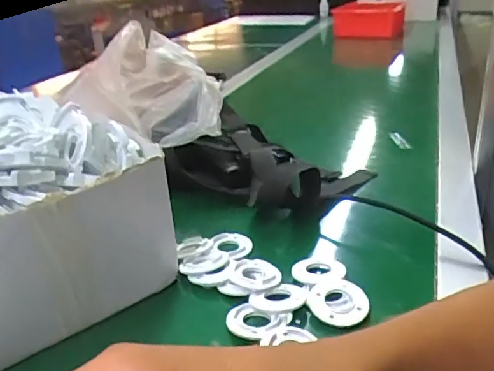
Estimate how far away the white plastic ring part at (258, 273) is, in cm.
40.4
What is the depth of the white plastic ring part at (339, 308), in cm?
37.2
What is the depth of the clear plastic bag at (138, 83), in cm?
52.5
